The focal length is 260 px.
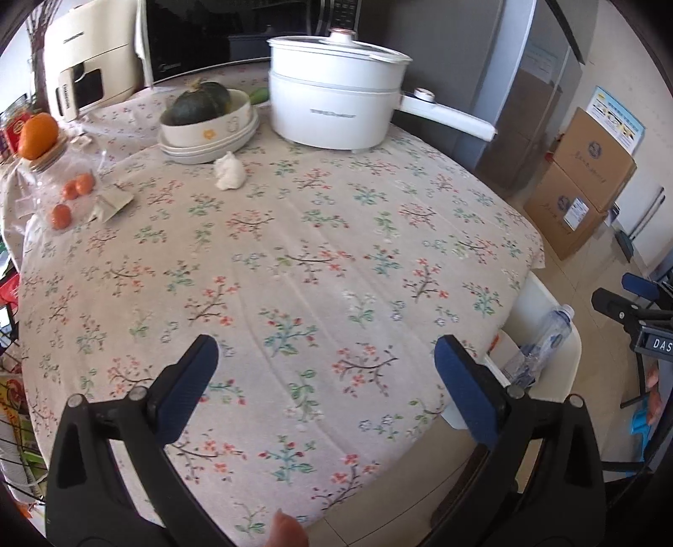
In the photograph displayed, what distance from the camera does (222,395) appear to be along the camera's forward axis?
0.176 m

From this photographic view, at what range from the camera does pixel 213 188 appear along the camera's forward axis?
31.7 centimetres

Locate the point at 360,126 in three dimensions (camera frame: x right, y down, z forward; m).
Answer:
(0.053, -0.210, 0.349)

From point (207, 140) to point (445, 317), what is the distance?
0.376 m

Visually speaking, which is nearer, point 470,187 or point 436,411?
point 436,411

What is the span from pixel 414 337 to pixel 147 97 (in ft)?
1.963

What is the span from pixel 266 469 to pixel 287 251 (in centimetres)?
20.7

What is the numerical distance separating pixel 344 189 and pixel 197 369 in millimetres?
299

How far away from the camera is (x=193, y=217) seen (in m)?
0.283

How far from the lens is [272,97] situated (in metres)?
0.352

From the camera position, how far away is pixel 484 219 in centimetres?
34.0

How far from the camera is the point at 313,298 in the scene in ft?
0.781

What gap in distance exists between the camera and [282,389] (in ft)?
0.611

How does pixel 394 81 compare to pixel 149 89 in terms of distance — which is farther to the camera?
pixel 149 89

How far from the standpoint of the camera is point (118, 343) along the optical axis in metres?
0.181

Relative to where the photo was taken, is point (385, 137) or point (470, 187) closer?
point (470, 187)

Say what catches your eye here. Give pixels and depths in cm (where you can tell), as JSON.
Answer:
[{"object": "dark green squash", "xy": [202, 103], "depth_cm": 28.9}, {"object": "white electric pot", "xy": [336, 93], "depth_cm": 29.9}, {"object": "bottle", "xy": [543, 345]}, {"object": "bin", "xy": [564, 370]}, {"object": "desk", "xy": [294, 261], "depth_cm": 26.2}]

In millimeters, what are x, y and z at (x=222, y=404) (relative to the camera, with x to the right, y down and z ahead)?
(-82, 111, 172)
